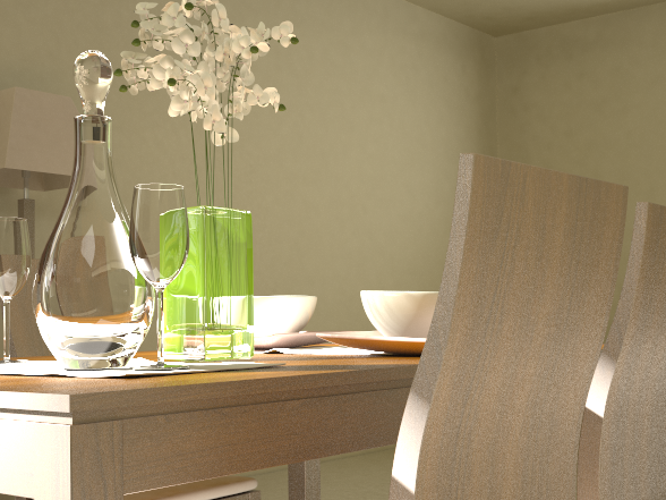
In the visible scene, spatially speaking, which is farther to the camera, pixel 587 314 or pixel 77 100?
pixel 77 100

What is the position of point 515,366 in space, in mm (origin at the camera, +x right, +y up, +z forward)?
(204, -131, 1109)

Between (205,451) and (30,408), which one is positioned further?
(205,451)

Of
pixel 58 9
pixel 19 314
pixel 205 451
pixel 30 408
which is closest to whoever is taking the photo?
pixel 30 408

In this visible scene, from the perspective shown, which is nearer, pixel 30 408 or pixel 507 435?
pixel 30 408

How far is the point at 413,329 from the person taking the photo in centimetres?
165

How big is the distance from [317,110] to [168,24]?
173 inches

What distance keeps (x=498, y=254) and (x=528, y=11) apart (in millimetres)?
6400

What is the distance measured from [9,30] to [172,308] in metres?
3.28

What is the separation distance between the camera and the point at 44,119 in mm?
4103

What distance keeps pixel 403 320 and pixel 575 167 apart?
5.87 metres

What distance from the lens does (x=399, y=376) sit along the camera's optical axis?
1.33 metres

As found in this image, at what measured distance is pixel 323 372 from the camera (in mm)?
1229

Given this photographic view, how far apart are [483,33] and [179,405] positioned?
6908mm

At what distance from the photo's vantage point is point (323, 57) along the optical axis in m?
6.17

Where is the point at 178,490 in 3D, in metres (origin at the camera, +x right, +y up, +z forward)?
(-0.35, -0.54, 2.28)

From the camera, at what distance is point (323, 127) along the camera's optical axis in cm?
613

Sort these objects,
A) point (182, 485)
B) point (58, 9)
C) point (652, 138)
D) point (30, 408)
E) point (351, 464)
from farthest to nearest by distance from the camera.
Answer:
point (652, 138) > point (351, 464) > point (58, 9) > point (182, 485) > point (30, 408)

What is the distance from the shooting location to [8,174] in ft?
14.5

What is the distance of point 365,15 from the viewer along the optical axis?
6.51 meters

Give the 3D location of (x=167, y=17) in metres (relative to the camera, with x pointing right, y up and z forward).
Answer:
(-0.28, 0.39, 1.72)

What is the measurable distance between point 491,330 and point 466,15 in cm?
642

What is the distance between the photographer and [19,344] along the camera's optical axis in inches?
96.8
